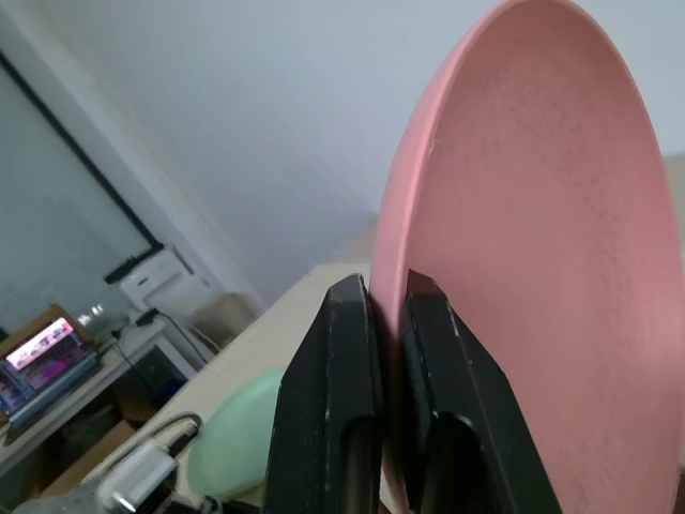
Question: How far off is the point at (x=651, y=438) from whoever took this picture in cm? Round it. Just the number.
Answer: 16

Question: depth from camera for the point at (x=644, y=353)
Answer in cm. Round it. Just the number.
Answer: 18

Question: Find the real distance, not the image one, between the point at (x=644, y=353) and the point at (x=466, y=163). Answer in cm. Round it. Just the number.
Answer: 13

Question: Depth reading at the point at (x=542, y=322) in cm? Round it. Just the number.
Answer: 15

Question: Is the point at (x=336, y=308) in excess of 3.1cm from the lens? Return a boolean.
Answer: True

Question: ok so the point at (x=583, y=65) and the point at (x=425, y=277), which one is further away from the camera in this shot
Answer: point at (x=583, y=65)

